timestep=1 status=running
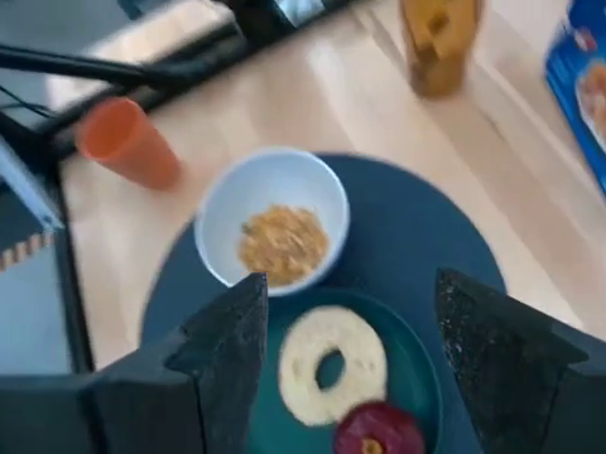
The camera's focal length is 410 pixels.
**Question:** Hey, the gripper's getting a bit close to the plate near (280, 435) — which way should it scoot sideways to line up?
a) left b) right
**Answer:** a

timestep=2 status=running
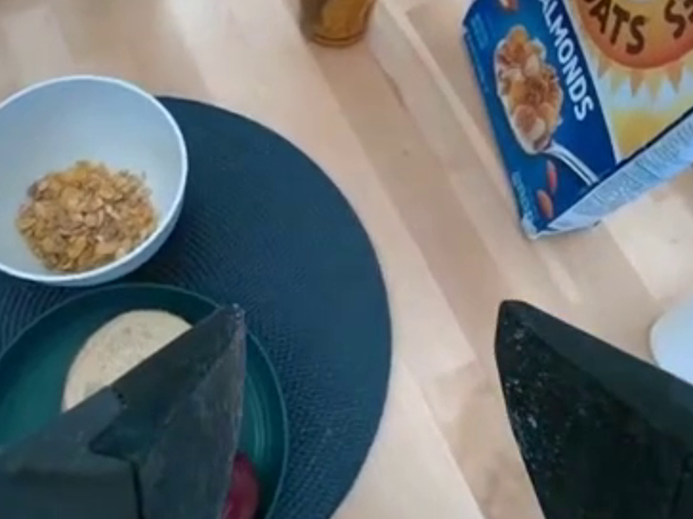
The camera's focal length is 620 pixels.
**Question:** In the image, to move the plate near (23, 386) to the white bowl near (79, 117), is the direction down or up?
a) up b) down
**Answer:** a

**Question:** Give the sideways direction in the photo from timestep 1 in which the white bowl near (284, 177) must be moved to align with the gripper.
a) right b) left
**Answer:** a

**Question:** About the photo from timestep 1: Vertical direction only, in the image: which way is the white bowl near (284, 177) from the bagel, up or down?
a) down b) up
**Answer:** b

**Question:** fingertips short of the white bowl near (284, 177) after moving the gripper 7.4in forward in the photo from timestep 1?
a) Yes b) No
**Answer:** a

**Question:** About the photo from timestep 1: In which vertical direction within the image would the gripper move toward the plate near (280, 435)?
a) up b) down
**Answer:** b

